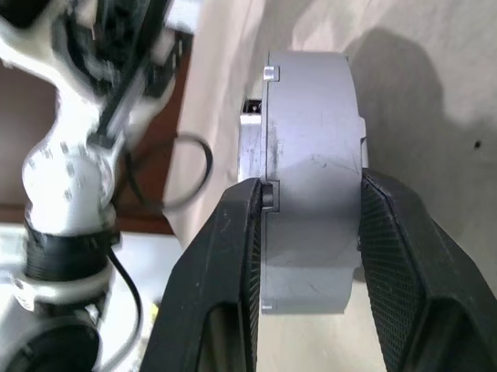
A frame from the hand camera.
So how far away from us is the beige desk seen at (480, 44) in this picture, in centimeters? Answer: 10.4 cm
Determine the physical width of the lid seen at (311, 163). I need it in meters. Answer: 0.022 m
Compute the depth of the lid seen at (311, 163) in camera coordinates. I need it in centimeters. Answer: 9.2 cm
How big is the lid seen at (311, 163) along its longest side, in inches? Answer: 3.2 in
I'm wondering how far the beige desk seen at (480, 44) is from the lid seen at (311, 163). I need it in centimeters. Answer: 6.3 cm
